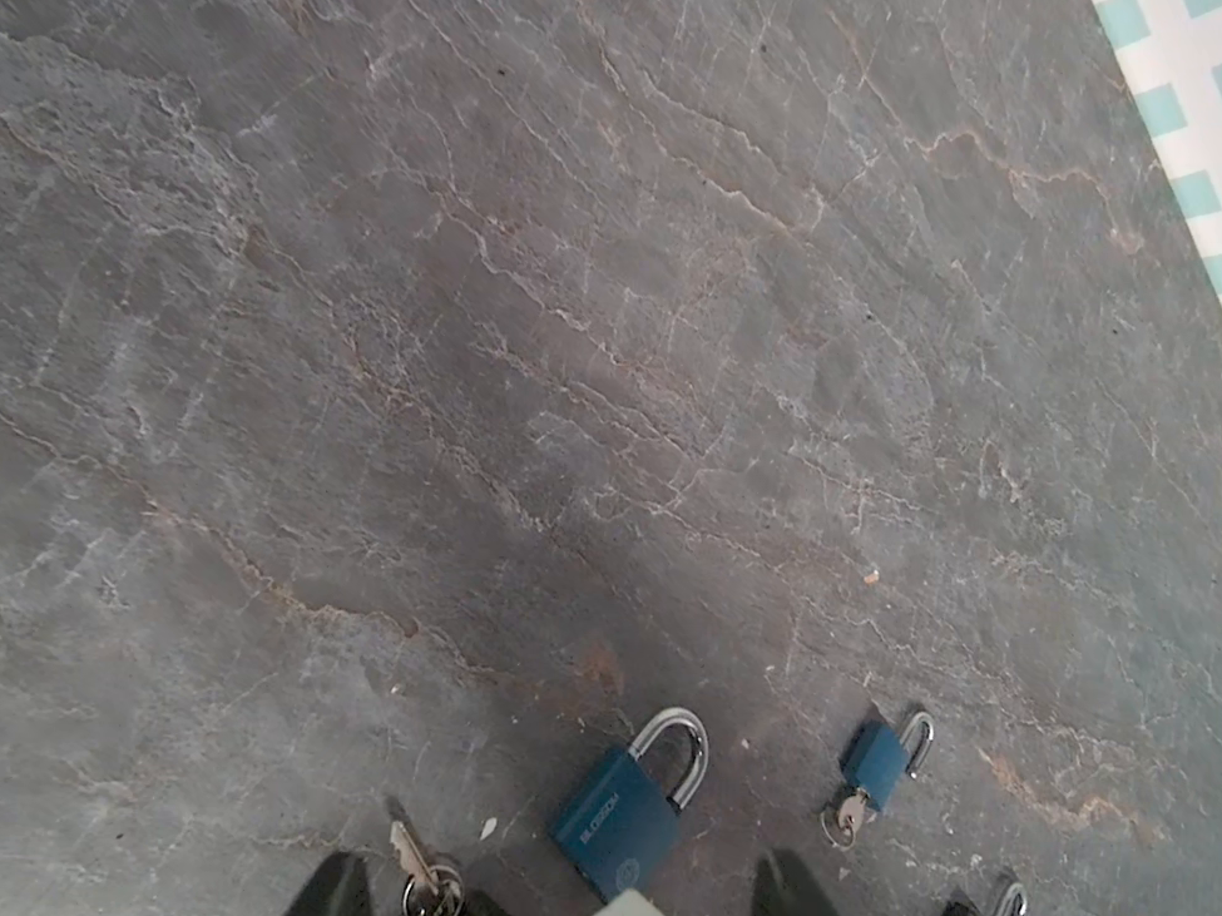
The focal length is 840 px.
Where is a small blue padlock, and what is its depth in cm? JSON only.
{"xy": [618, 823], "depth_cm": 27.0}
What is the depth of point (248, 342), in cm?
23.3
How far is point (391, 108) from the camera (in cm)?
25.7
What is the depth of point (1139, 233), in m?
0.480
